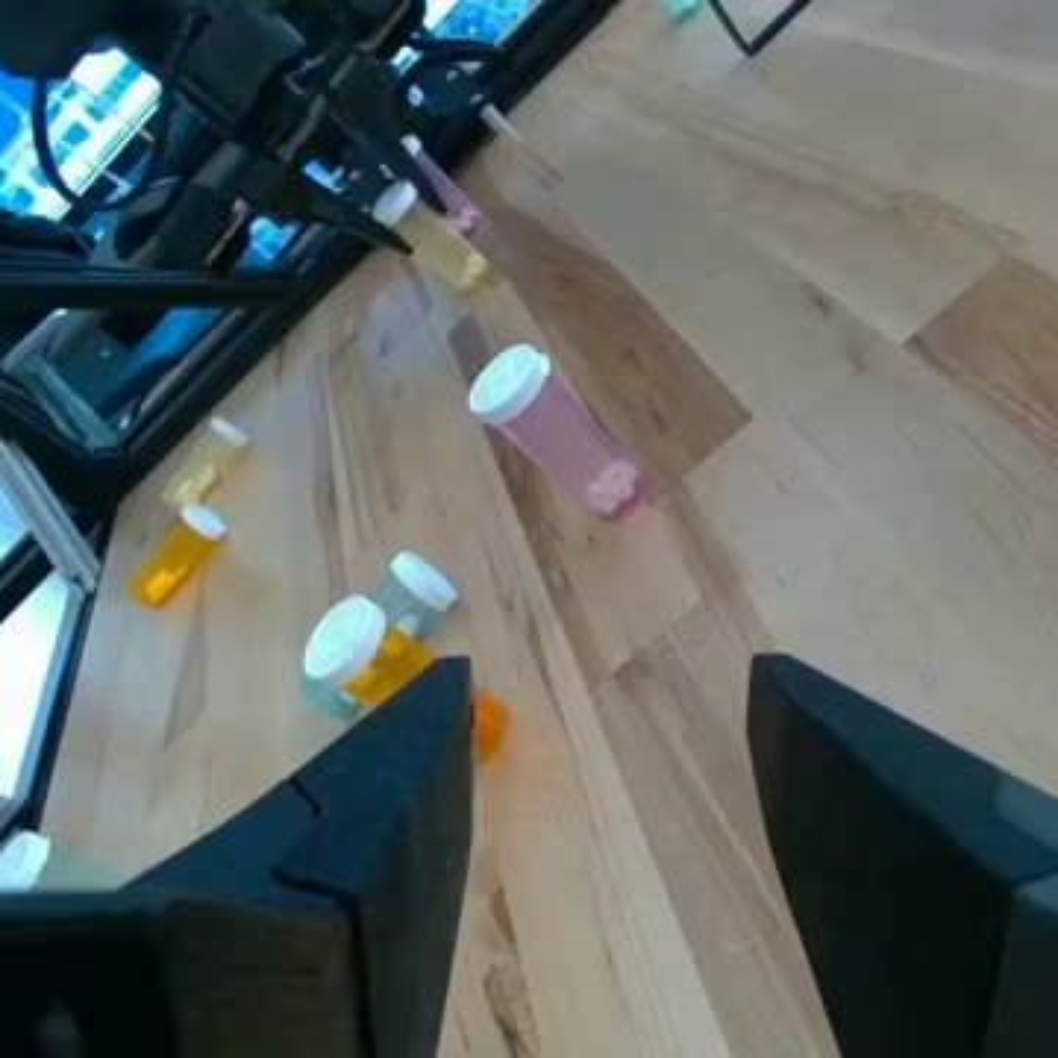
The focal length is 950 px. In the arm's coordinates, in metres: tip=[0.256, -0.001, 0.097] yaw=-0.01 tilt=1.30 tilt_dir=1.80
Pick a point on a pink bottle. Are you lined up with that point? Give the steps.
Pink bottle: at (527, 401)
Going straight down, the gripper lands at: (1006, 1003)
Offset right in the image ≈ -0.057 m
Offset up in the image ≈ 0.169 m
Image right, in the arm's axes = (cos(yaw), sin(yaw)) = (cos(-0.01), sin(-0.01)) = (1.000, -0.010)
Image up, in the arm's axes = (-sin(yaw), cos(yaw)) = (0.010, 1.000)
Move = offset right · image right + offset up · image up = -0.057 · (1.000, -0.010) + 0.169 · (0.010, 1.000) = (-0.055, 0.170) m
New position = tip + move = (0.256, -0.001) + (-0.055, 0.170) = (0.201, 0.169) m
Length of the move = √((-0.055)² + 0.170²) = 0.179 m
Lined up (within 0.02 m)? 0.179 ≥ 0.02, so no
